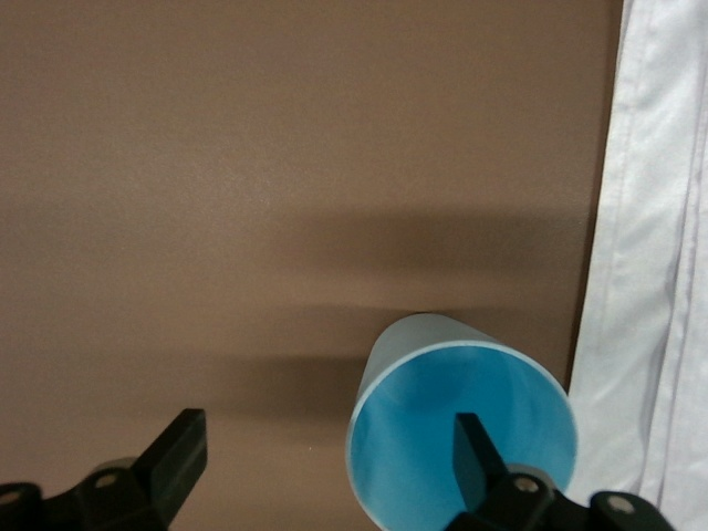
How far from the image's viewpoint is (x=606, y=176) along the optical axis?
208mm

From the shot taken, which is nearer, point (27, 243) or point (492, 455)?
point (492, 455)

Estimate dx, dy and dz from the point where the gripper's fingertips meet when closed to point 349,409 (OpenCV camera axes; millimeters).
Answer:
(6, 11, 59)

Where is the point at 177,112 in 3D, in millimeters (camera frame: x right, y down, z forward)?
(-87, -76, 205)

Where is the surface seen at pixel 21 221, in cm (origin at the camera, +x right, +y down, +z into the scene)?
(-16.7, -2.4, 21.1)

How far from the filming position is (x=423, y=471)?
181mm

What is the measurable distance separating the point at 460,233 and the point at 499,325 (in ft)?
0.17

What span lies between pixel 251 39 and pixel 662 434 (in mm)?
287

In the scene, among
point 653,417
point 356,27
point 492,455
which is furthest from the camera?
point 653,417

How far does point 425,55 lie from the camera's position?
0.20 metres

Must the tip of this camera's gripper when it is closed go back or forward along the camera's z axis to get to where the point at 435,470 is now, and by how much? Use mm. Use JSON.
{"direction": "forward", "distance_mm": 19}

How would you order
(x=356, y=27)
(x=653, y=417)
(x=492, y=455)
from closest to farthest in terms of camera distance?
1. (x=492, y=455)
2. (x=356, y=27)
3. (x=653, y=417)

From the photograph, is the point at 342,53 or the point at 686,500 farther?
the point at 686,500

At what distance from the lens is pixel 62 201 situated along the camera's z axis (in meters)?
0.21

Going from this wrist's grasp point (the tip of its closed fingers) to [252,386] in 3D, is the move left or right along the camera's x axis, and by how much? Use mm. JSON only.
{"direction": "left", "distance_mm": 44}

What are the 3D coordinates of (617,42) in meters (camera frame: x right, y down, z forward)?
(0.124, -0.108, 0.202)

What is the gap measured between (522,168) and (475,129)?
0.03 metres

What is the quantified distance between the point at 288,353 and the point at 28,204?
5.84 inches

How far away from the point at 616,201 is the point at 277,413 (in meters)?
0.20

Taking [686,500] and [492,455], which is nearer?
[492,455]

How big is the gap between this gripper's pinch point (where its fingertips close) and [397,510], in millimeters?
36

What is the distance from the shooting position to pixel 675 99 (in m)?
0.20

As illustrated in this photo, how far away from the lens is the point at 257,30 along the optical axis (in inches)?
7.91

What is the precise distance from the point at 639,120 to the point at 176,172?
0.23m

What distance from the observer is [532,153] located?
208 mm

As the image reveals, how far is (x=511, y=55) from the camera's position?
202 mm

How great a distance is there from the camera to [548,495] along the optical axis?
0.10 metres
